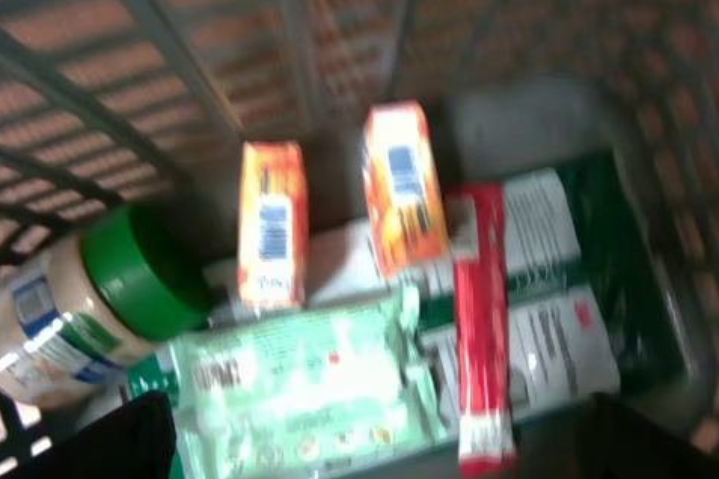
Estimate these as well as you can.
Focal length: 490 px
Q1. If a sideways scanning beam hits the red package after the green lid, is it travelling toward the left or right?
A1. Right

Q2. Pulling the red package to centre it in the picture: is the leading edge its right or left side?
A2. Left

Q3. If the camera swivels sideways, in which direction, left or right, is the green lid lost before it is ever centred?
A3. Right

